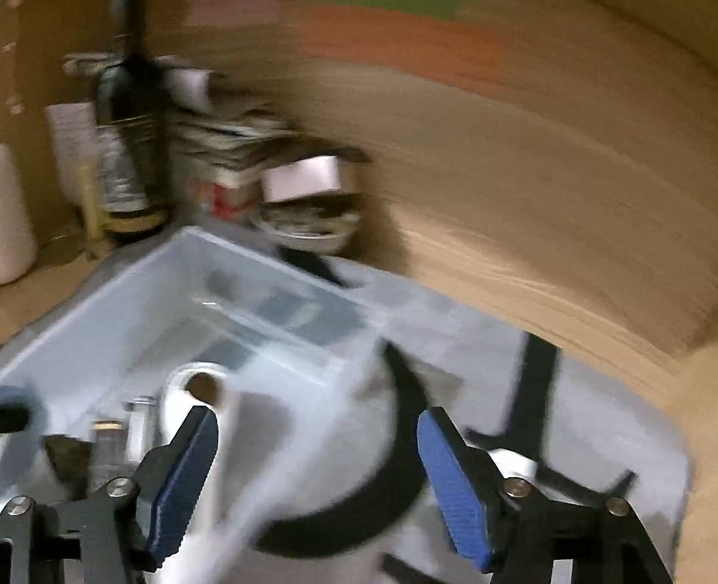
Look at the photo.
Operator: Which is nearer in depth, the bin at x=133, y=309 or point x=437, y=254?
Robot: The bin at x=133, y=309 is in front.
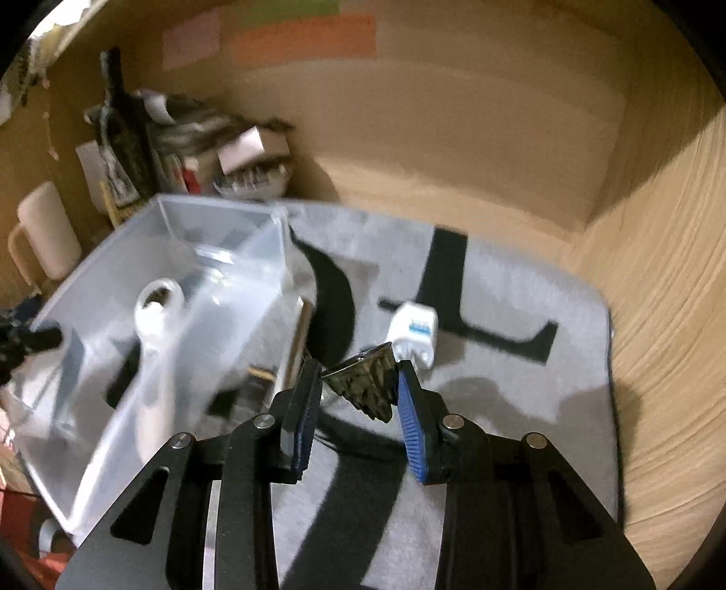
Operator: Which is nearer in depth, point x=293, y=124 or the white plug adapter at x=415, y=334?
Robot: The white plug adapter at x=415, y=334 is in front.
